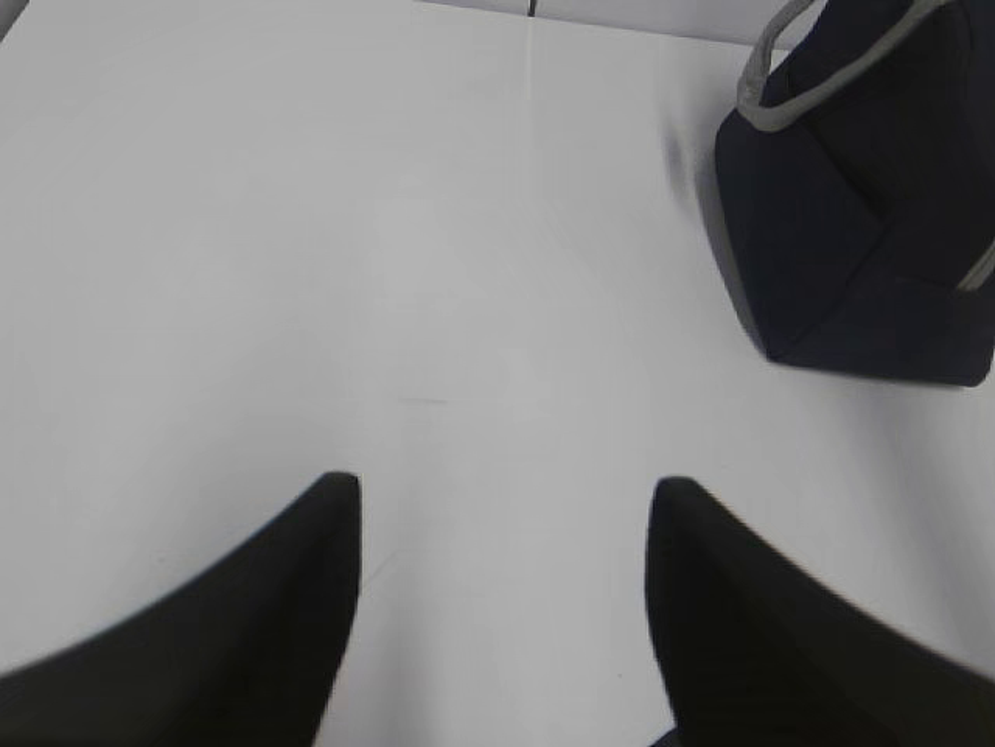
**how far to the bag at (871, 218) from the fingertips
Give it in millimeters.**
around 373 millimeters

